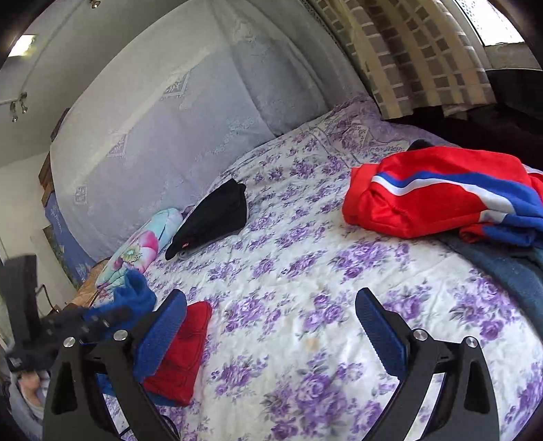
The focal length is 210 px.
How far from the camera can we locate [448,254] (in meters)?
0.151

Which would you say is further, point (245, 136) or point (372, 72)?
point (245, 136)

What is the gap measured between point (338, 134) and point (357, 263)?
567 mm

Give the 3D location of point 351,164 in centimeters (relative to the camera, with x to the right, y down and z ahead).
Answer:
(22.3, -15.8, 55.4)

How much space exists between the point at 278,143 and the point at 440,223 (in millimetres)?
714

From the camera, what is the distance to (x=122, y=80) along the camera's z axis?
74.9 centimetres

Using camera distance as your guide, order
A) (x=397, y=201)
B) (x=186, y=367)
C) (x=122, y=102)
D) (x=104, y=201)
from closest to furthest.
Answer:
(x=186, y=367)
(x=397, y=201)
(x=122, y=102)
(x=104, y=201)

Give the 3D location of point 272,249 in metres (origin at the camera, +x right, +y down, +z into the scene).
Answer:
(0.001, 0.051, 0.377)

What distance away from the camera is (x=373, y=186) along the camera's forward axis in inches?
10.61

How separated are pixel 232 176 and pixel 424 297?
0.803m

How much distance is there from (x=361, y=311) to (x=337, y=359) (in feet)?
0.233

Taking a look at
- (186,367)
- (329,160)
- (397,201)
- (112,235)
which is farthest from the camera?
(112,235)

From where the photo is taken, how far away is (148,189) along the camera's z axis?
962 millimetres

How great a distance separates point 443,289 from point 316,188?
1.505 feet

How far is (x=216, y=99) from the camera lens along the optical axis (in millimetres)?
766

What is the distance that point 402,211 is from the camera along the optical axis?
0.741 feet

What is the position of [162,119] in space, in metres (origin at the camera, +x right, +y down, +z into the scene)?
(-0.515, -0.491, 0.833)

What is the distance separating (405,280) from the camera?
0.532 feet

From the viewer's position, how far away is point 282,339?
0.185 meters

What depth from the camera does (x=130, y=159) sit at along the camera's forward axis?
900 mm

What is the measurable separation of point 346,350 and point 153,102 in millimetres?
1149

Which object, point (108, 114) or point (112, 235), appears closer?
point (108, 114)

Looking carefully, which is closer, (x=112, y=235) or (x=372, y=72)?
(x=372, y=72)
